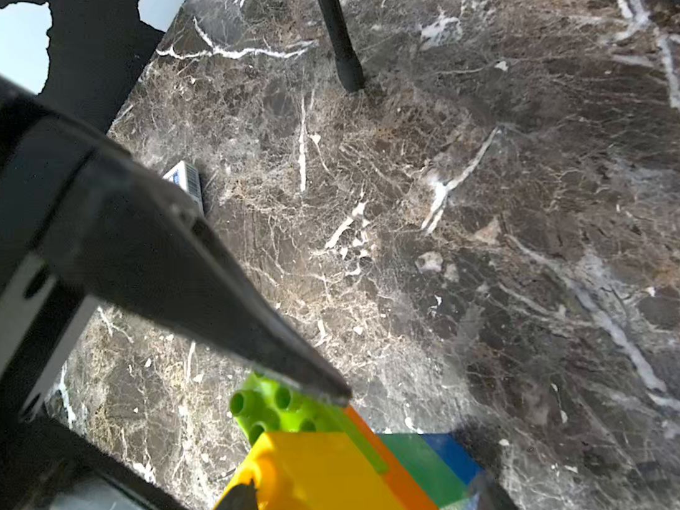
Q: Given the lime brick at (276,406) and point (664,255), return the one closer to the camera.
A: lime brick at (276,406)
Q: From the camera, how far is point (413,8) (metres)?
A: 0.316
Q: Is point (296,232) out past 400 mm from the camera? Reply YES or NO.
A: NO
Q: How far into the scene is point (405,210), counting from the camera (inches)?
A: 10.5
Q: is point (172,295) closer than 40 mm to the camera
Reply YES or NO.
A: NO
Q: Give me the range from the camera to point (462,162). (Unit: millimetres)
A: 253
